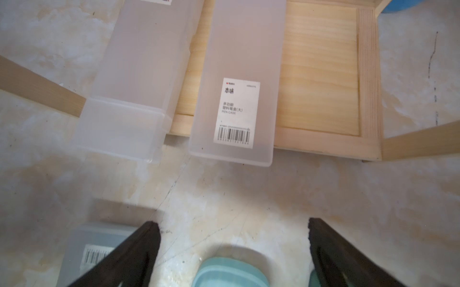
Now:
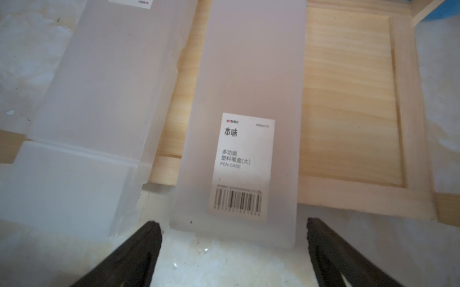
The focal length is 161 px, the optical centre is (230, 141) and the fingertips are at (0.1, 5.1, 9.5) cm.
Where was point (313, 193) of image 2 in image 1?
[289, 140]
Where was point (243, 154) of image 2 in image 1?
[238, 105]
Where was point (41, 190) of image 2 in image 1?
[101, 129]
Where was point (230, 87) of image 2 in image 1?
[229, 60]
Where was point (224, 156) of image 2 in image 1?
[225, 106]
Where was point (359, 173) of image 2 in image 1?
[325, 127]
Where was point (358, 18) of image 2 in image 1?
[331, 10]
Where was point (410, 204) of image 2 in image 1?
[362, 148]
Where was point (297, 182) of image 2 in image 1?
[274, 124]
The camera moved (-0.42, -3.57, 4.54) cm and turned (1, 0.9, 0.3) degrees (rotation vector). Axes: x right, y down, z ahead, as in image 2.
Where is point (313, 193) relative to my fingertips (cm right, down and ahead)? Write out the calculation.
Match in image 1: (289, 140)
Lens distortion: small
With the camera's turn undone = (289, 140) rotated by (-1, -0.9, -0.3) degrees = (286, 143)
Shift in y = 143 − 193 = -50 px
Pixels from centre = 143 − 141 = 2 px
Depth = (focal length × move down − pixels from centre × move ahead) / shift = (161 × (-3.57) − 2 × 4.54) / (-50) = (-574.77 − 9.08) / (-50) = -583.85 / (-50) = 11.7 cm
Right of the camera ≈ 6.0 cm
Down from the camera ≈ 3.5 cm
Offset = (right, down, depth) − fingertips = (6.0, 3.5, 11.7) − (0.1, 5.1, 9.5) = (5.9, -1.6, 2.2) cm
Between the fingers? no
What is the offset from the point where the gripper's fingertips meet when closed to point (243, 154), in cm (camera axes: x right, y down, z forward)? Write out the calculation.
Match in image 1: (238, 105)
Lens distortion: small, but non-square pixels can throw off triangulation
Depth ≈ 10.1 cm
Right of the camera = (x − centre x) × depth / focal length = (243 − 230) × 10.1 / 161 = 0.8 cm
Down from the camera = (y − centre y) × depth / focal length = (154 − 141) × 10.1 / 161 = 0.8 cm
Offset = (right, down, depth) − fingertips = (0.8, 0.8, 10.1) − (0.1, 5.1, 9.5) = (0.7, -4.3, 0.6) cm
Between the fingers? no
